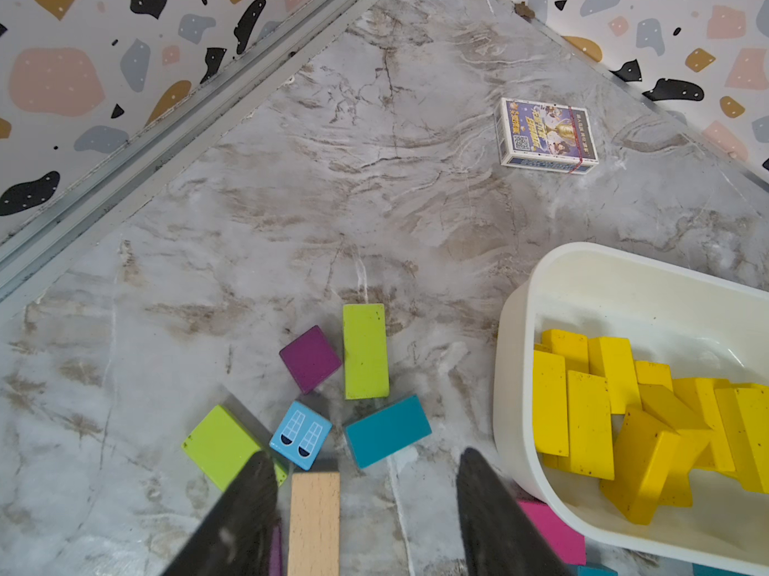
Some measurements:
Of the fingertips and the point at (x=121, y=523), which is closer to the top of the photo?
the fingertips

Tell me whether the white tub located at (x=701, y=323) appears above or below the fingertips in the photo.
above

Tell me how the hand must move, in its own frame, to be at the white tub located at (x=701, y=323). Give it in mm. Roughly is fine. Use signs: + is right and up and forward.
(263, -88, 178)

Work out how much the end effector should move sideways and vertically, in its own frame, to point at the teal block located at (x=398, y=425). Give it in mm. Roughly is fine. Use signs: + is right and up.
(18, -101)

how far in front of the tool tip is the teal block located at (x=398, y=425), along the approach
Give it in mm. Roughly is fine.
99

